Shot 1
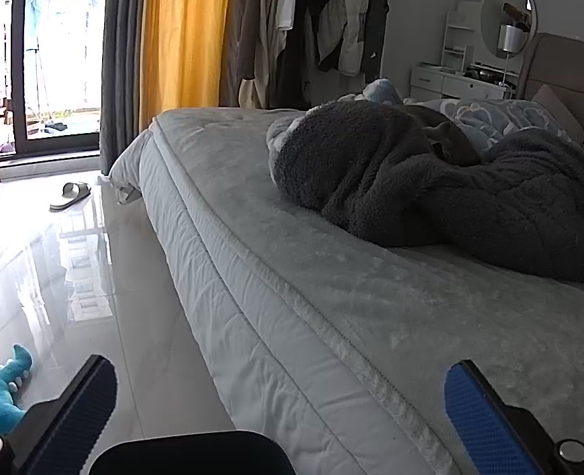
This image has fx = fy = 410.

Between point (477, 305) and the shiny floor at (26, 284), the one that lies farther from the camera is the shiny floor at (26, 284).
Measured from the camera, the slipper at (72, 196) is 1.62 m away.
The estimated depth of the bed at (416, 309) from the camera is 0.39 m.
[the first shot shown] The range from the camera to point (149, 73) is 1.79 m.
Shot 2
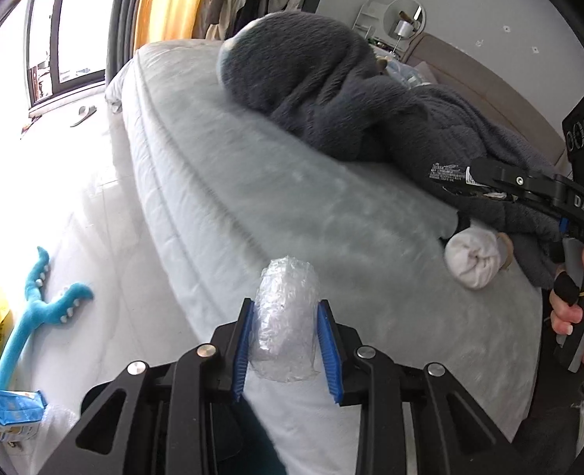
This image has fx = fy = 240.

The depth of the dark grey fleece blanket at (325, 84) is 0.24 m.
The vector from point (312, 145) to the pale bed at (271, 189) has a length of 0.10 m.
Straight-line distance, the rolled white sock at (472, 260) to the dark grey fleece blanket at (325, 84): 0.25 m.
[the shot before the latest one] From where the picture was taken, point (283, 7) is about 1.70 m away.
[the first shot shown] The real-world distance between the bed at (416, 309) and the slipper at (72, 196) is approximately 1.66 m.
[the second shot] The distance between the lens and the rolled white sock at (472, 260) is 0.19 m.
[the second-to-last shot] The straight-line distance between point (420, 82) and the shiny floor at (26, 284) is 2.52 m.
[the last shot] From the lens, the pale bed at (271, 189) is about 0.20 m away.
